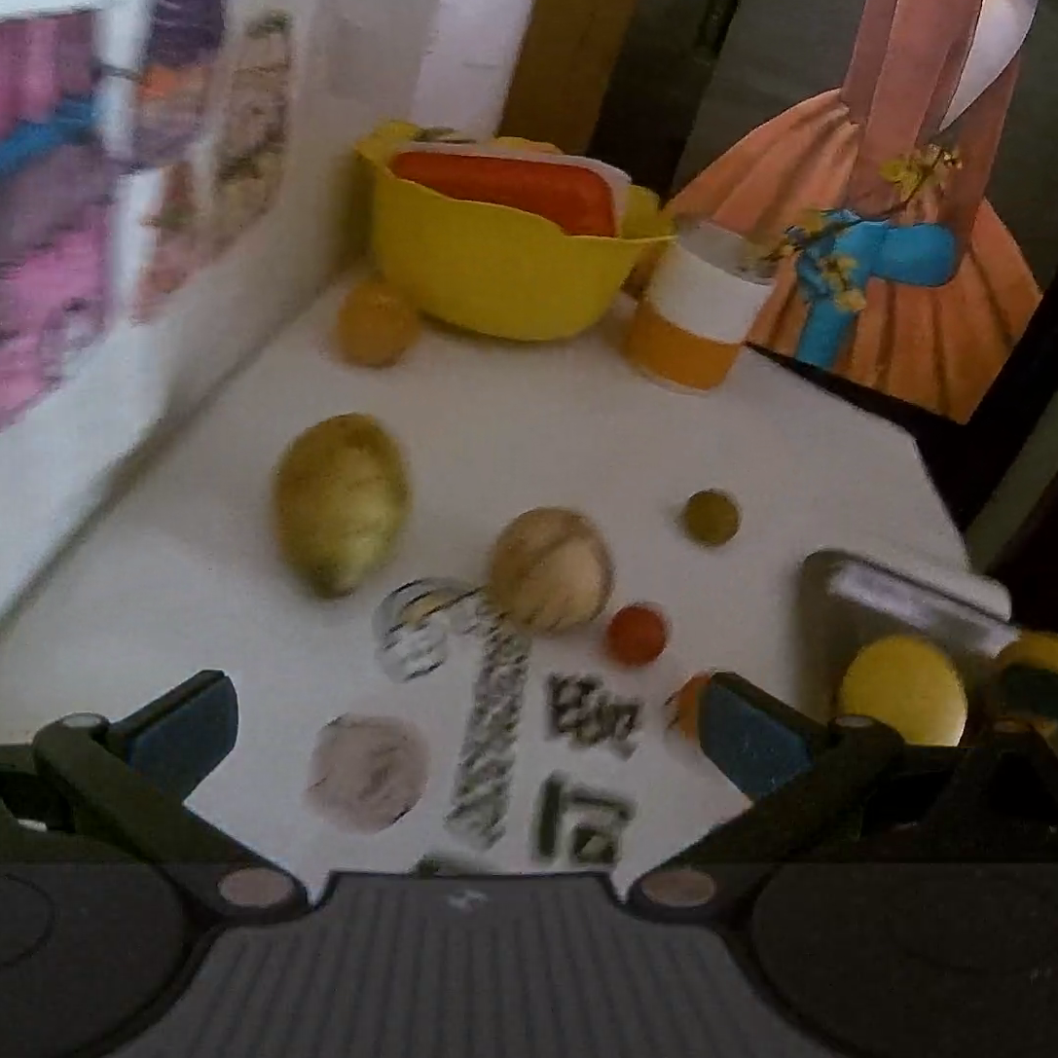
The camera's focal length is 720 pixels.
The pale yellow fruit at 340,484 is roughly 6 centimetres across.
Of the yellow bowl at 474,265 and the pale yellow fruit at 340,484, the shallower in depth is the pale yellow fruit.
The camera is separated from the white-and-orange cup by 44 centimetres.
